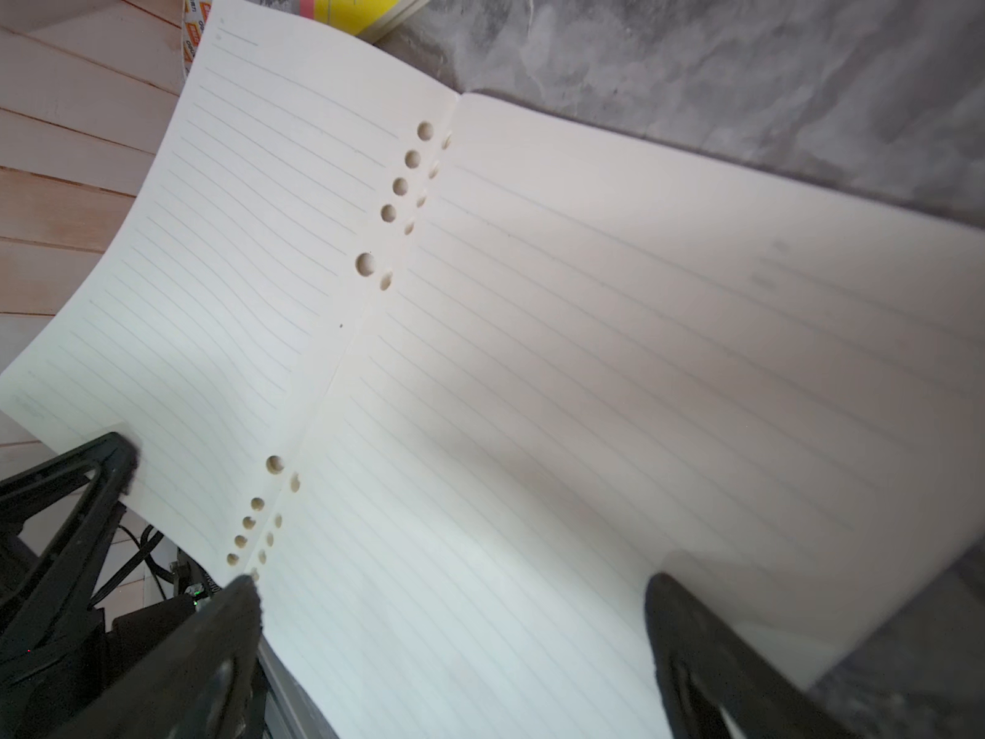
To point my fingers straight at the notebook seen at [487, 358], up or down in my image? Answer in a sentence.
In this camera frame, the fingers aim at the notebook seen at [487, 358] once they move up.
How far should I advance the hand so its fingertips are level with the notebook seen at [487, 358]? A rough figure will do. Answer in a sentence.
In the gripper's forward direction, the gap from the tips to the notebook seen at [487, 358] measures 0.05 m.
